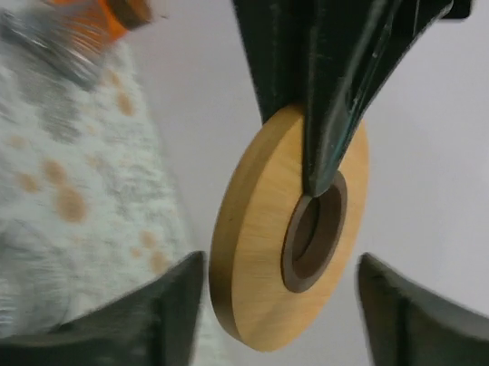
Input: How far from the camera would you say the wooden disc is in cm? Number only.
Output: 14.9
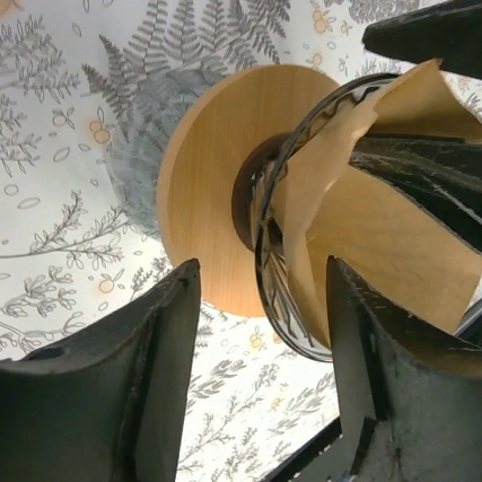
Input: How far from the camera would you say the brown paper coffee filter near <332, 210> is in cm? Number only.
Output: 18.5
